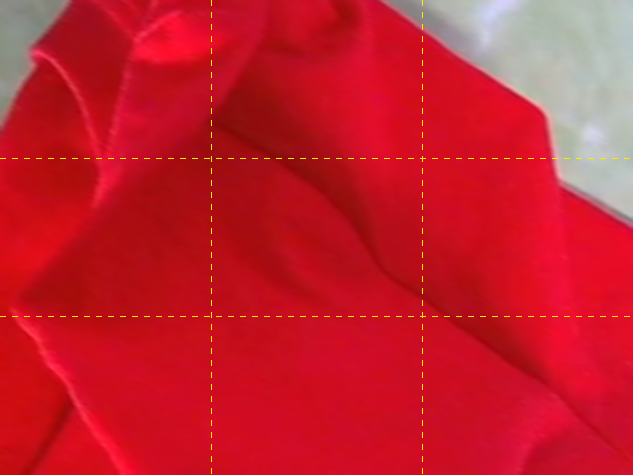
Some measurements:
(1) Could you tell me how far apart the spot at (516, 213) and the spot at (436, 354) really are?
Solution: 4.9 centimetres or so.
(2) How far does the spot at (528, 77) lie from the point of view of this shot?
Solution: I'd estimate 30.8 centimetres.
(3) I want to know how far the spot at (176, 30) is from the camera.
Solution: The camera is 20.3 centimetres from the spot at (176, 30).
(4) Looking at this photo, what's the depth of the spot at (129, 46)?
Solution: The camera is 21.8 centimetres from the spot at (129, 46).
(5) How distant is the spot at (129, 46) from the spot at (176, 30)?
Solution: Best guess: 2.0 centimetres.
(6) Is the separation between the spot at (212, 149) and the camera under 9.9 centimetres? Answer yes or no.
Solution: no
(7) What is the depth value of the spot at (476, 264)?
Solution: Roughly 24.8 centimetres.
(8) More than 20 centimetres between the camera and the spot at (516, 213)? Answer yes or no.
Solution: yes
